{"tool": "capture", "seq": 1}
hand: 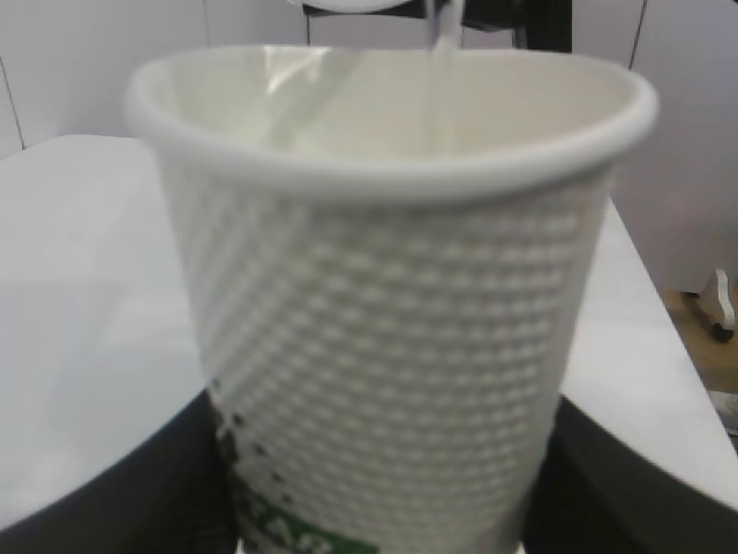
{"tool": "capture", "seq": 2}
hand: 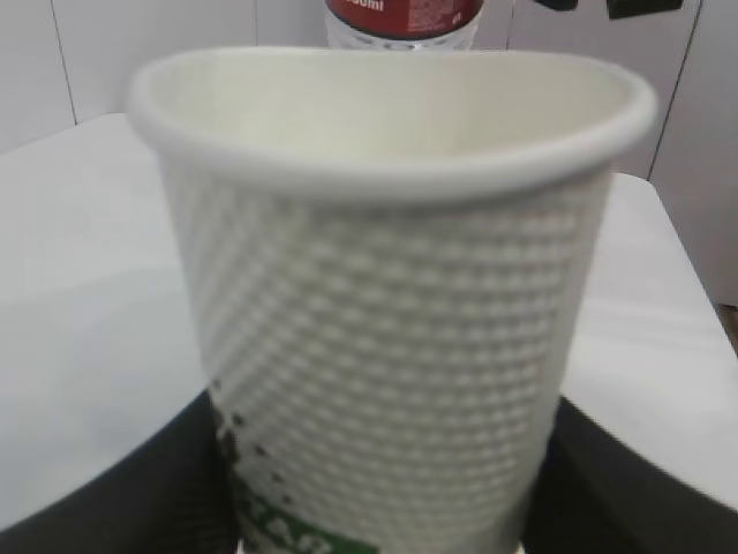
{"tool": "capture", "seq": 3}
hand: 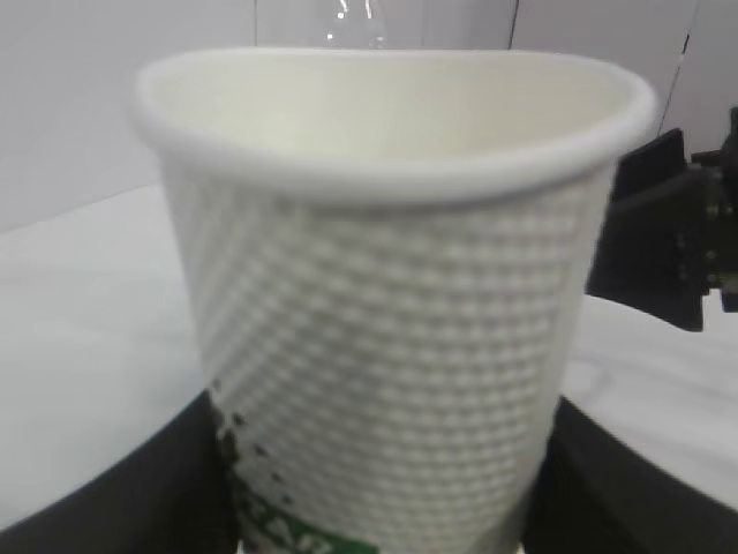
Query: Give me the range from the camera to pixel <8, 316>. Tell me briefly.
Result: 13.2 inches.
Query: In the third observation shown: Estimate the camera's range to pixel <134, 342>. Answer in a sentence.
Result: Its depth is about 12.7 inches.
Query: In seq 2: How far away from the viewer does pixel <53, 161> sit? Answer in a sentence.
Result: Its depth is about 20.4 inches.
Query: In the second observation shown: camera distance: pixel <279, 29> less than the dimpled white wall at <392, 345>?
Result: no
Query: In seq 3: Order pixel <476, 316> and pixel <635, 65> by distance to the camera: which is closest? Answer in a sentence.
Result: Pixel <476, 316> is closer to the camera.
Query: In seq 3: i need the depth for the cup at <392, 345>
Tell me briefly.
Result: 2.4 inches.
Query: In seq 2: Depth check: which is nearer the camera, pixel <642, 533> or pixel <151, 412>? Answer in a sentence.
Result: It's pixel <642, 533>.
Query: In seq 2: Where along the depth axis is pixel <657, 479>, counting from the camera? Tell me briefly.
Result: Close to 3.0 inches.
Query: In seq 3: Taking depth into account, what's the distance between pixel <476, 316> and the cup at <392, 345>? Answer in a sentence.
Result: My estimate is 0.4 inches.
